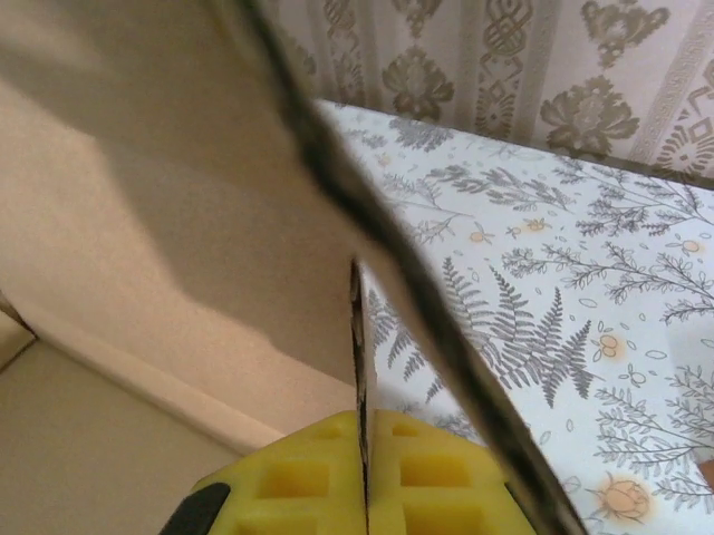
The scene depth at the spot at pixel (550, 155) is 343 mm.
The distance from the camera to the spot at pixel (479, 303) is 280 mm.
The spot at pixel (362, 40) is at a depth of 373 mm.
From the camera's viewpoint, the farther of the spot at pixel (596, 273) and the spot at pixel (443, 26) is the spot at pixel (443, 26).
The Euclidean distance from the spot at pixel (443, 26) to the spot at pixel (408, 459) measures 339 mm.
From the camera's viewpoint, the closer of the spot at pixel (45, 363) and the spot at pixel (408, 459) is the spot at pixel (408, 459).
